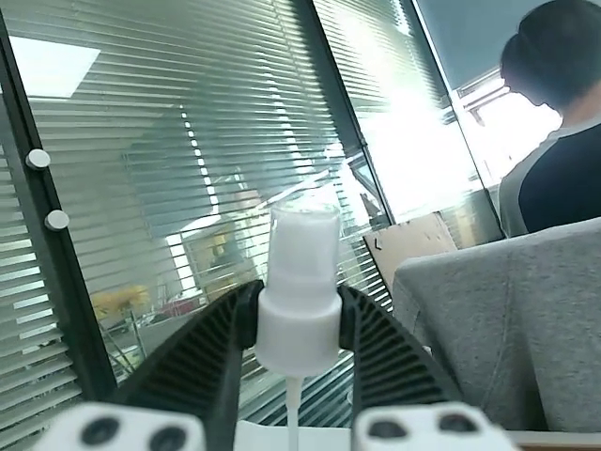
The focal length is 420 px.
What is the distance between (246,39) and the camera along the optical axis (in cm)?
114.1

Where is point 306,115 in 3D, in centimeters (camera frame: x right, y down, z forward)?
(-0.9, -32.1, 122.7)

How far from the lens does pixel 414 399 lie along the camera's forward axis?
3.27 inches

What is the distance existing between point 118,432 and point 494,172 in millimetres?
2251

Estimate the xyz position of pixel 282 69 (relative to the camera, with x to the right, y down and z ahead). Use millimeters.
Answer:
(-79, -445, 1209)

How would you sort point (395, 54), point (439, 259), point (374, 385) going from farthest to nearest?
point (395, 54), point (439, 259), point (374, 385)

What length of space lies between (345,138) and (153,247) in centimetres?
72.4

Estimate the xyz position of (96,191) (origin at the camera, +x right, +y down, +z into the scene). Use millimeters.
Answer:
(-383, -62, 763)

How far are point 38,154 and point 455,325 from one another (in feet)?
2.075

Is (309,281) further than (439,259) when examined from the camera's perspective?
No

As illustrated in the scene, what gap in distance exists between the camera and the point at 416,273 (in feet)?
1.796

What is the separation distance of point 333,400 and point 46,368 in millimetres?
599

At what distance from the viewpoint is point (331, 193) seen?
1.206 meters

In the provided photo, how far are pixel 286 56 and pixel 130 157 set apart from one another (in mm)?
621

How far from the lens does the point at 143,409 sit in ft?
0.261

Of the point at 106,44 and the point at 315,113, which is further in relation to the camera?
the point at 315,113

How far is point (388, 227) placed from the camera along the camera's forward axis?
130.4cm

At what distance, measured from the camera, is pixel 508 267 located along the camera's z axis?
43.8 cm

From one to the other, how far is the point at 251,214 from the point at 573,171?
639 mm

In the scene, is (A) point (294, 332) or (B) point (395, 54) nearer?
(A) point (294, 332)

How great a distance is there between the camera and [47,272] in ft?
2.124

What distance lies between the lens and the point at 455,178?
183.4cm

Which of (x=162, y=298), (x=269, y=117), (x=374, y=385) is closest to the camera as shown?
(x=374, y=385)
